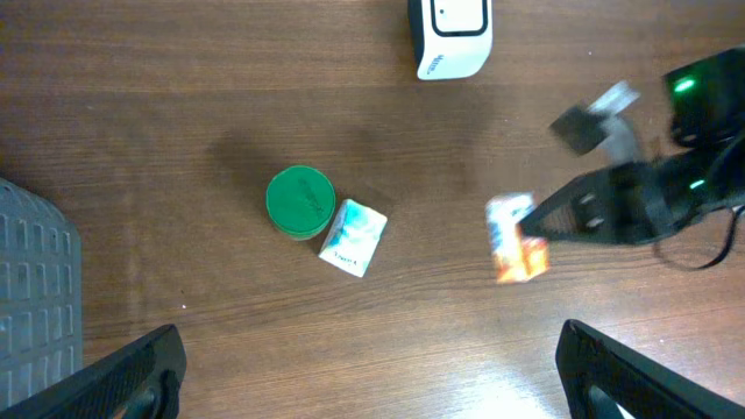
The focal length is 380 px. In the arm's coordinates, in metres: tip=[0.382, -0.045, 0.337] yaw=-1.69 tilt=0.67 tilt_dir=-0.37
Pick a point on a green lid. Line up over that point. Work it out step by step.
Green lid: at (300, 197)
Where the gripper would land: (314, 296)
Offset right in the picture ≈ -0.020 m
Offset up in the picture ≈ 0.096 m
Picture right, in the arm's axes = (cos(yaw), sin(yaw)) = (cos(-1.69), sin(-1.69)) = (-0.119, -0.993)
Picture up, in the arm's axes = (-sin(yaw), cos(yaw)) = (0.993, -0.119)
Move = offset right × picture right + offset up × picture up = -0.020 × (-0.119, -0.993) + 0.096 × (0.993, -0.119) = (0.098, 0.008) m
New position = tip + move = (0.382, -0.045) + (0.098, 0.008) = (0.480, -0.037) m
Distance to move = √(0.098² + 0.008²) = 0.098 m
Lined up to begin with (within 0.02 m)? 0.098 ≥ 0.02, so no
